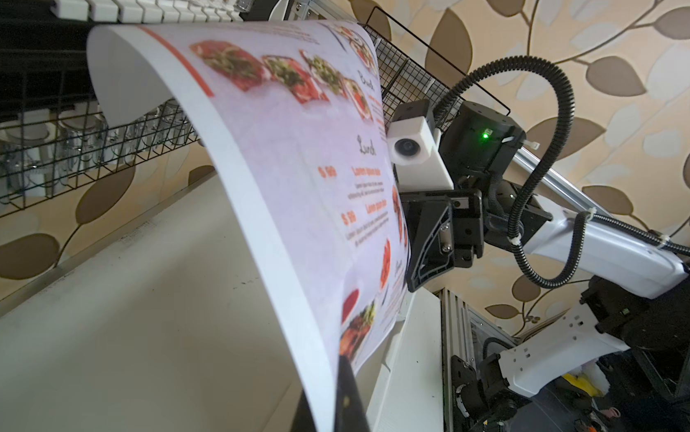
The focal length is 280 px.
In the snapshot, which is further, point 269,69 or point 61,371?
point 61,371

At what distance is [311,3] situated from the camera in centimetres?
61.0

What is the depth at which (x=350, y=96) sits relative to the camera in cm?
12.7

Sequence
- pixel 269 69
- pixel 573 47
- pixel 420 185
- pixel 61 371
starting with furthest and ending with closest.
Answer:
1. pixel 573 47
2. pixel 61 371
3. pixel 420 185
4. pixel 269 69

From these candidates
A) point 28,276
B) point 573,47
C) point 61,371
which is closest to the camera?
point 61,371

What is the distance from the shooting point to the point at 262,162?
71 millimetres

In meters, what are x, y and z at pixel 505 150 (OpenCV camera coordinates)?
(0.172, -0.065, 0.305)

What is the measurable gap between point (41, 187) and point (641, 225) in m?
0.991

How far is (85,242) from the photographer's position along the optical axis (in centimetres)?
42.9

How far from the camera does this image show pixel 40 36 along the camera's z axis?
111 mm

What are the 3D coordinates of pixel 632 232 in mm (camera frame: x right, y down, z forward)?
(351, 19, 357)

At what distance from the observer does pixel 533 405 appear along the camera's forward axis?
751 mm

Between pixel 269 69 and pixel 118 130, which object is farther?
pixel 118 130

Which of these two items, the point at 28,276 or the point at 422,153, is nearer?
the point at 422,153

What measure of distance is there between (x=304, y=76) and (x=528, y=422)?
92.1 cm

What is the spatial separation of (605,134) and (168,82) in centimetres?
80.5

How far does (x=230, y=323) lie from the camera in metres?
0.476

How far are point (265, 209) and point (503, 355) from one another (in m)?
0.650

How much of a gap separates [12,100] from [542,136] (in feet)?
2.585

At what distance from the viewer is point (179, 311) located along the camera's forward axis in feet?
1.461

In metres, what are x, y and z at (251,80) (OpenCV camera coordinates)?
(-0.028, -0.037, 0.079)

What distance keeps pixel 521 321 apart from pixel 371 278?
96.9 centimetres

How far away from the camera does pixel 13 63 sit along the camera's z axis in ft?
0.349
